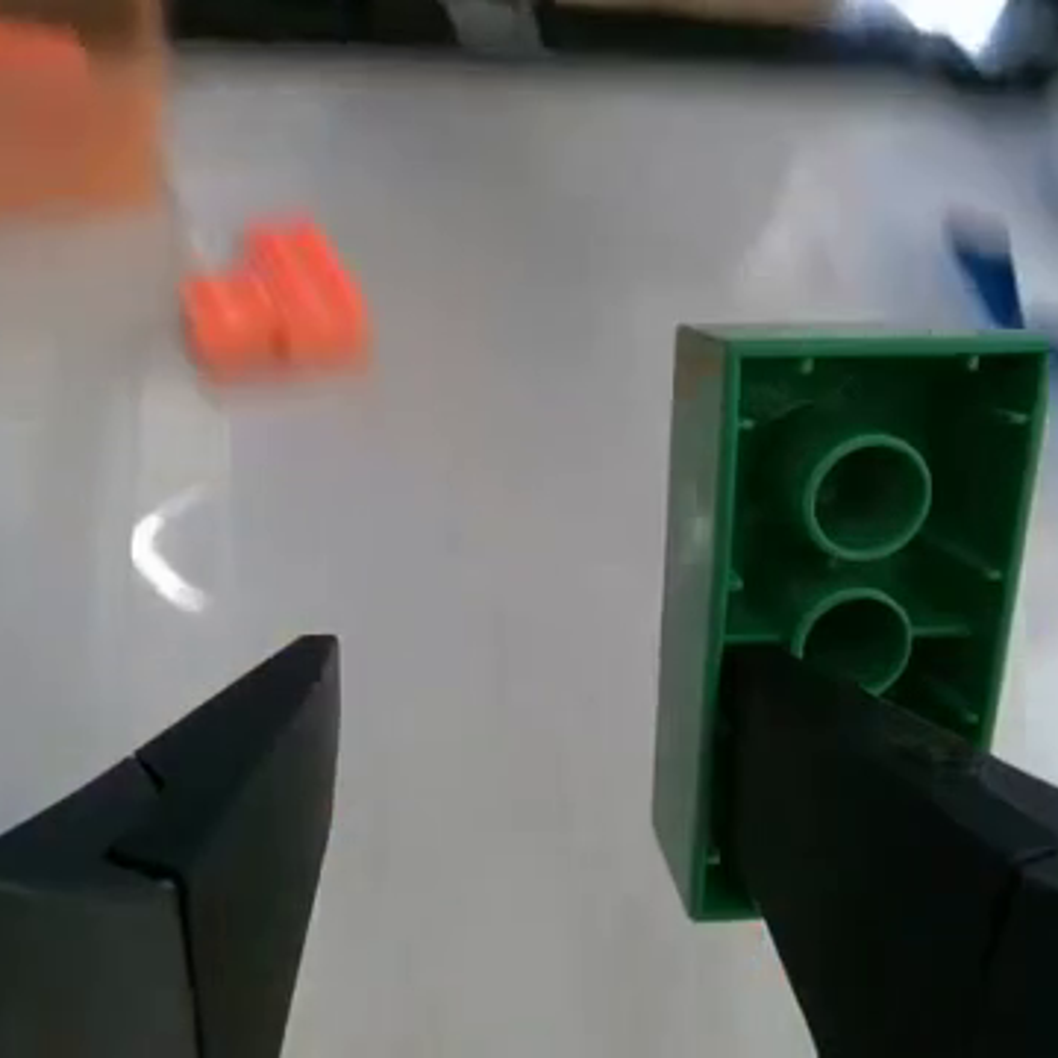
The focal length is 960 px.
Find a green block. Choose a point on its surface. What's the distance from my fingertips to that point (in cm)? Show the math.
Where the fingertips would meet: at (548, 681), depth ≈ 10.9 cm
Green block: at (856, 439), depth ≈ 9.3 cm
Ahead = object depth - fingertip depth = 9.3 - 10.9 = -1.6 cm
Right of the fingertips ≈ 2.9 cm
Down from the fingertips ≈ -2.6 cm
Straight-line distance = √(ahead² + right² + down²) = √((-1.6)² + 2.9² + (-2.6)²) = 4.2 cm
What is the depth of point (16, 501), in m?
0.31
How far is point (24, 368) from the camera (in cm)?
34.8
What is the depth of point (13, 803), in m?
0.25
